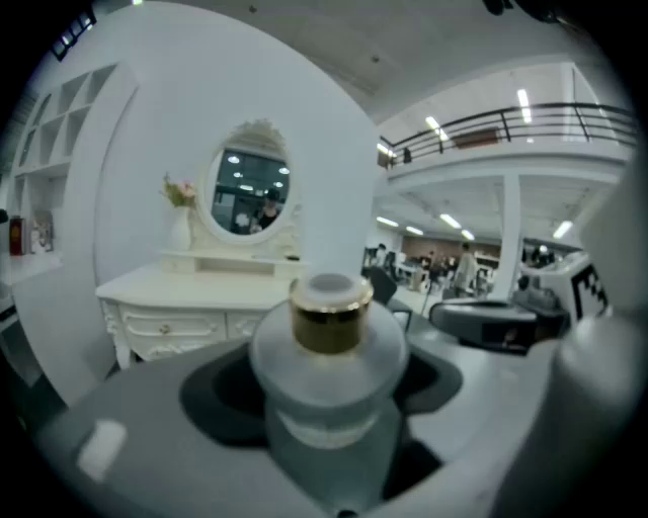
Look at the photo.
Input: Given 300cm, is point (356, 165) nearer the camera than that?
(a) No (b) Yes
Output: b
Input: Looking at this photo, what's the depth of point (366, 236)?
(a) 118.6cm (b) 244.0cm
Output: a
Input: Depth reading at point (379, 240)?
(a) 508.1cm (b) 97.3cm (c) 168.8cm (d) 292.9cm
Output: a
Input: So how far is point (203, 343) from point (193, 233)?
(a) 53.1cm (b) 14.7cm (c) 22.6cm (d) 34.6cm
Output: a
